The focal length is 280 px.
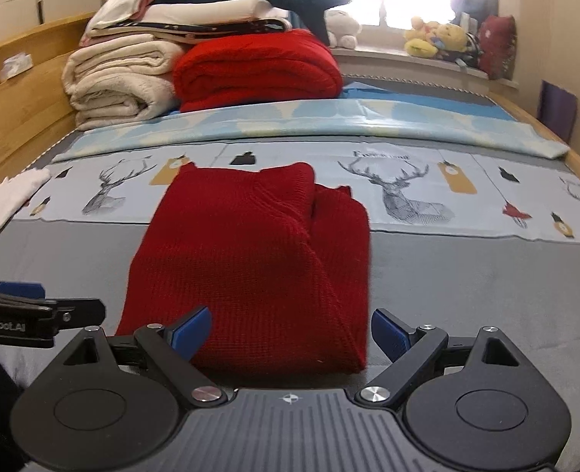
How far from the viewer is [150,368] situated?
0.229ft

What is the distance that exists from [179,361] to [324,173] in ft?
1.597

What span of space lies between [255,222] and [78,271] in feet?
1.058

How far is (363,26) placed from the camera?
124.4cm

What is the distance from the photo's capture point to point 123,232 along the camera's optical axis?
428 mm

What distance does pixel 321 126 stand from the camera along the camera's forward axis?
686 mm

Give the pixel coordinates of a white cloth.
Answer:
(15, 193)

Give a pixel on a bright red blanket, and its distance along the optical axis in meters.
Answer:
(255, 67), 0.777 meters

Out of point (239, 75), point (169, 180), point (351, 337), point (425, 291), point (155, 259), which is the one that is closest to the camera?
point (351, 337)

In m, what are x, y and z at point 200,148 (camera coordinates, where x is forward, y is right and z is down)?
(0.653, -0.218, -0.214)

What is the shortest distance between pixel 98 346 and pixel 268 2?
1128 mm

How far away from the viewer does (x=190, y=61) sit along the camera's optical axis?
2.518ft

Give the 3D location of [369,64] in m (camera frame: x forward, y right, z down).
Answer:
(1.140, 0.371, -0.812)

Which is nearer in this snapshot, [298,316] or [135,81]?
[298,316]

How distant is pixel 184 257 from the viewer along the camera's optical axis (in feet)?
0.823

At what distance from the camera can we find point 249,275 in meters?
0.238

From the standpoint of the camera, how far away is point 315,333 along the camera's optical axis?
0.685ft

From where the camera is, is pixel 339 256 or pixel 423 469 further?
pixel 339 256

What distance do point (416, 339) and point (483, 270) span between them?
32.3 centimetres
